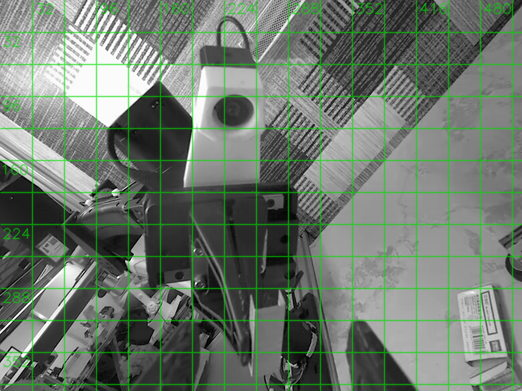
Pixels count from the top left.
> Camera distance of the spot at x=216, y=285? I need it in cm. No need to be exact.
The distance from the camera to the spot at x=216, y=285 is 18 cm.
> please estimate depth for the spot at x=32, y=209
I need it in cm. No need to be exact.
The z-distance from the camera to the spot at x=32, y=209 is 86 cm.
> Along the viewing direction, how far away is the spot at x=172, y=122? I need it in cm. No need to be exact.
The camera sees the spot at x=172, y=122 at a depth of 24 cm.
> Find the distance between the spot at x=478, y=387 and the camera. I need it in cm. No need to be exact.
The distance between the lens and the spot at x=478, y=387 is 29 cm.
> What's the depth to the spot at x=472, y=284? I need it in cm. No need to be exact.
The distance between the lens and the spot at x=472, y=284 is 35 cm.
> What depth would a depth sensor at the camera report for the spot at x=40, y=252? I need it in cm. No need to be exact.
The spot at x=40, y=252 appears at a camera distance of 86 cm.
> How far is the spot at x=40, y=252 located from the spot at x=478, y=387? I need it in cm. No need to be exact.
The straight-line distance between the spot at x=40, y=252 and the spot at x=478, y=387 is 97 cm.
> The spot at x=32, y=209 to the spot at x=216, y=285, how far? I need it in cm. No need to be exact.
As the crow flies, the spot at x=32, y=209 to the spot at x=216, y=285 is 89 cm.
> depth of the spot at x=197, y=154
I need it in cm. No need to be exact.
From the lens, the spot at x=197, y=154 is about 19 cm away.
